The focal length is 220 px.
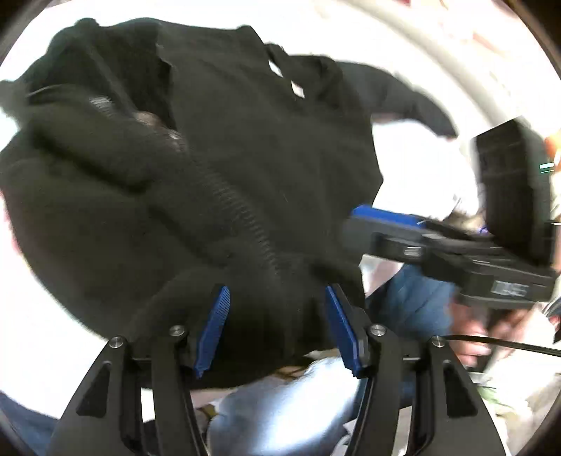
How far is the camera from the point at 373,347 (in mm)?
71

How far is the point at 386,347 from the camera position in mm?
67

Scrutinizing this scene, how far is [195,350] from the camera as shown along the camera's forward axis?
6.8 centimetres

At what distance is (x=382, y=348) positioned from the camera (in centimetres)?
6.6

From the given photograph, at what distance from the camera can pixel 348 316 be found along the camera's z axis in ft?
0.291

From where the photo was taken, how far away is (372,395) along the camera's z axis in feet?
0.154

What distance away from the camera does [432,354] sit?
6.0 centimetres

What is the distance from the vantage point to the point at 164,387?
48mm
